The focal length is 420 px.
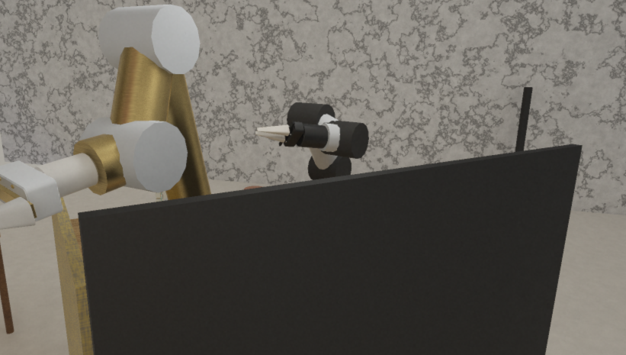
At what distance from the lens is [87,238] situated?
391 millimetres

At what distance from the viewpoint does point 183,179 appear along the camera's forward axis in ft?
2.47

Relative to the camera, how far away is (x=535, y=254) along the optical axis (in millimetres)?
894

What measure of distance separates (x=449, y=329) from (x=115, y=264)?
0.60 meters

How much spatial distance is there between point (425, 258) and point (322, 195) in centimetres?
25.0

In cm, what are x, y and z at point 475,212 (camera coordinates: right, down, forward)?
(28.5, 6.2, 73.4)

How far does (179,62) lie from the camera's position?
669mm

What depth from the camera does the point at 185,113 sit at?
0.72m

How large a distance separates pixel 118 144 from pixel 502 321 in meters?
0.80

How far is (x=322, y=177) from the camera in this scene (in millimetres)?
1442

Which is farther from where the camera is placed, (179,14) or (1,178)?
(179,14)

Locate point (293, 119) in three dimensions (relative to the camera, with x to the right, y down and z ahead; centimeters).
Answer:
(-6.2, -18.1, 131.3)

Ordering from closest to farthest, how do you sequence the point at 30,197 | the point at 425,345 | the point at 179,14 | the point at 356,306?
the point at 30,197 < the point at 356,306 < the point at 179,14 < the point at 425,345

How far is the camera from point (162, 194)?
117.8 cm

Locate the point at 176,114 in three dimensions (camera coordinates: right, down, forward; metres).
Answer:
(-0.229, -0.105, 0.706)

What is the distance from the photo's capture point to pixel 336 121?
125.2 centimetres

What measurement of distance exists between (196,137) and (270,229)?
32.6cm

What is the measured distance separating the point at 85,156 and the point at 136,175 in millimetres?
71

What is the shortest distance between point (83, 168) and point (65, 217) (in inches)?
15.62

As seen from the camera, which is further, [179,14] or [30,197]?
[179,14]

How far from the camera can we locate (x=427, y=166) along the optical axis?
2.120ft

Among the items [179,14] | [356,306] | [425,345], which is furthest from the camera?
[425,345]
